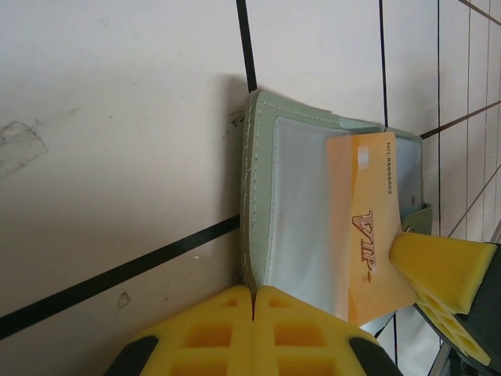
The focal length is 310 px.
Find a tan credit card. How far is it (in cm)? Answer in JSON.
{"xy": [378, 290], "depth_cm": 14.5}
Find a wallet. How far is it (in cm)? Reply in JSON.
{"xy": [286, 235], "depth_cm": 9.9}
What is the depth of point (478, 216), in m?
0.38
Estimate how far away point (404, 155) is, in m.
0.17
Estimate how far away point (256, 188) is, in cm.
8.9
